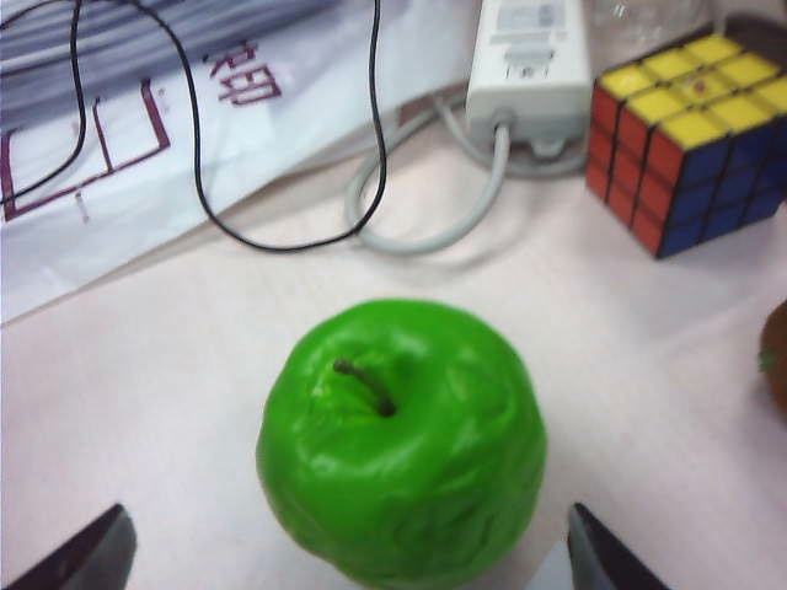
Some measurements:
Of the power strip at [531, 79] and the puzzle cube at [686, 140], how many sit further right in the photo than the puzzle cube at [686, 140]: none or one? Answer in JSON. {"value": "none"}
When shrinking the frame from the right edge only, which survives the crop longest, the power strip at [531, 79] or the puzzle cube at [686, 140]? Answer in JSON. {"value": "the power strip"}
